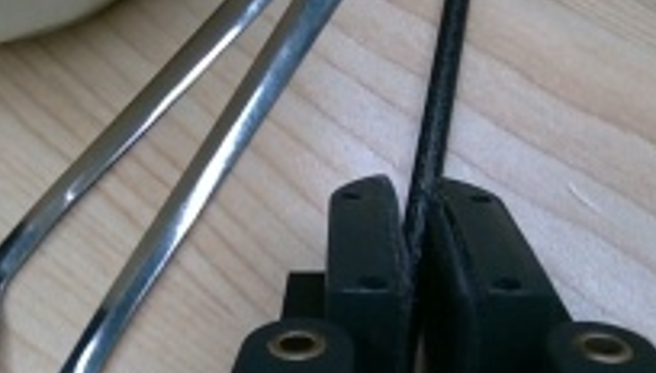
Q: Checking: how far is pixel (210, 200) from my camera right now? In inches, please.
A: Close to 4.8 in.
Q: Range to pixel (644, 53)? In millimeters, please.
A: The camera is 129 mm from pixel (644, 53).
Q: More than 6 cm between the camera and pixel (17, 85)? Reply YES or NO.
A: YES
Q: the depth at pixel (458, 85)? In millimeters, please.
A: 129 mm, roughly.
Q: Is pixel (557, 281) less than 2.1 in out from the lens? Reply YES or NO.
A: NO
